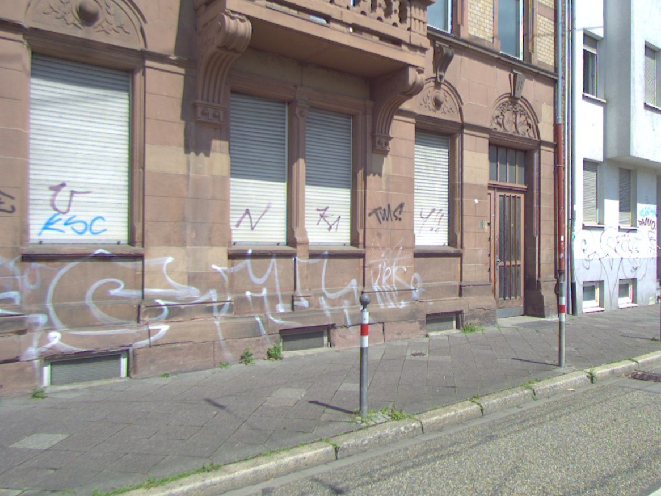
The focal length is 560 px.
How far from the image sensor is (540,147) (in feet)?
36.0

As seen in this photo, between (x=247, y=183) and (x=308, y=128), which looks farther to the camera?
(x=308, y=128)

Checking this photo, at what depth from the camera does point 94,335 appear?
20.3 feet

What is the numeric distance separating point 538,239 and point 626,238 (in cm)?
350

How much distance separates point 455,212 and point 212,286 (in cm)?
461

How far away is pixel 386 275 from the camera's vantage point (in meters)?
8.59

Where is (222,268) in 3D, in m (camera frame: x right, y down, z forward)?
(-1.30, 0.24, 7.08)

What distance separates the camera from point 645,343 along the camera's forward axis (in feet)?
26.8

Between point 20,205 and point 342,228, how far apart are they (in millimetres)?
4092

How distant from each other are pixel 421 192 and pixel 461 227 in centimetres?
97

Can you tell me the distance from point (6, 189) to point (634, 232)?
1286 cm

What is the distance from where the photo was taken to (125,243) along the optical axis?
21.5 feet

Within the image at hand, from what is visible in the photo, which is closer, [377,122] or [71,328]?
[71,328]

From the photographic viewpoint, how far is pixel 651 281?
13697 mm

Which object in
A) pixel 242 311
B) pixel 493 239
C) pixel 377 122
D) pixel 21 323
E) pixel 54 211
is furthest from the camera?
pixel 493 239

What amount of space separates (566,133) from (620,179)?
244cm

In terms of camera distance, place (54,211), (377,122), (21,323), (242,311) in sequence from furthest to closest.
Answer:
(377,122) → (242,311) → (54,211) → (21,323)

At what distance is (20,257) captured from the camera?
5887 mm

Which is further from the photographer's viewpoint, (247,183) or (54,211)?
(247,183)

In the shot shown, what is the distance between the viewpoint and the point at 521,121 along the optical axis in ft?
34.9

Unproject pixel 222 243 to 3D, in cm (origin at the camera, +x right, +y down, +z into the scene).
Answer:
(-130, -6, 707)

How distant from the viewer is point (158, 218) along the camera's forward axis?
21.7ft

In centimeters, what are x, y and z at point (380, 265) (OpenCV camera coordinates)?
(77, 26, 851)
